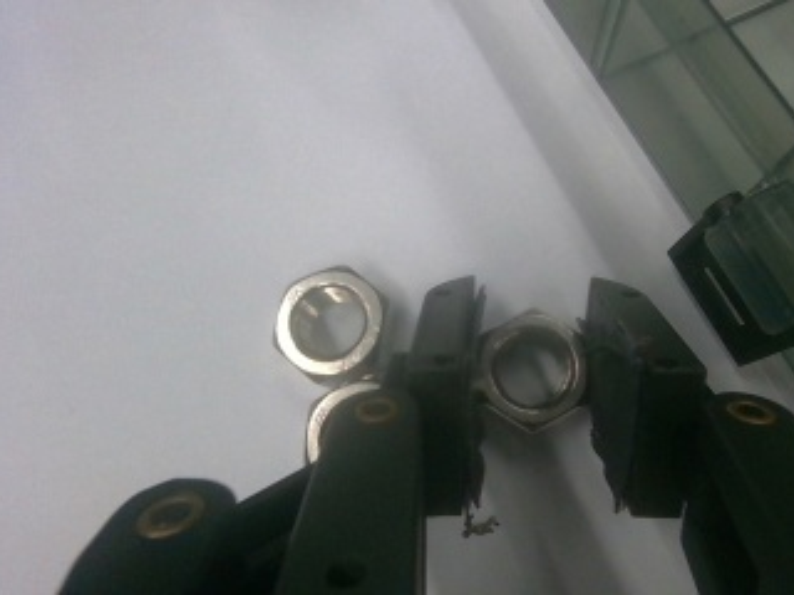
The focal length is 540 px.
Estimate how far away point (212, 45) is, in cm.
13.6
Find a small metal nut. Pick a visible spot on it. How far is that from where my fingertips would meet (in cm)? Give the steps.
Where the fingertips would meet: pixel (520, 328), depth ≈ 11.2 cm
Small metal nut: pixel (534, 333), depth ≈ 9.0 cm
Ahead = object depth - fingertip depth = 9.0 - 11.2 = -2.2 cm
Right of the fingertips ≈ 0.1 cm
Down from the fingertips ≈ 0.0 cm
Distance = sqrt(ahead^2 + right^2 + down^2) = sqrt((-2.2)^2 + 0.1^2 + 0.0^2) = 2.2 cm
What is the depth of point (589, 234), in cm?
11.8
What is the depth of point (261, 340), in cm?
11.4
